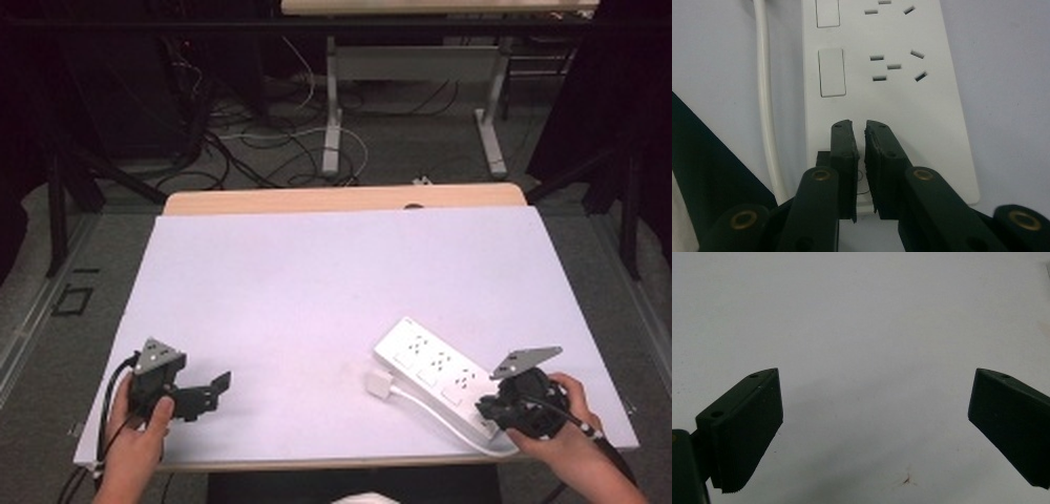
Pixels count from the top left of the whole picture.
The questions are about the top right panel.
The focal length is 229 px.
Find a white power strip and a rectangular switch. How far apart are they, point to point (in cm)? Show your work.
White power strip: pixel (884, 79), depth ≈ 12.9 cm
Rectangular switch: pixel (831, 73), depth ≈ 13.0 cm
Offset across the image ≈ 3.0 cm
Depth offset = 13.0 − 12.9 = 0.1 cm
Straight-line distance = √(offset across the image² + depth offset²) = √(3.0² + 0.1²) = 3.0 cm
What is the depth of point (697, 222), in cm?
13.6
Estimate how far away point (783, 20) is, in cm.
16.9
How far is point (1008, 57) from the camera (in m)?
0.158
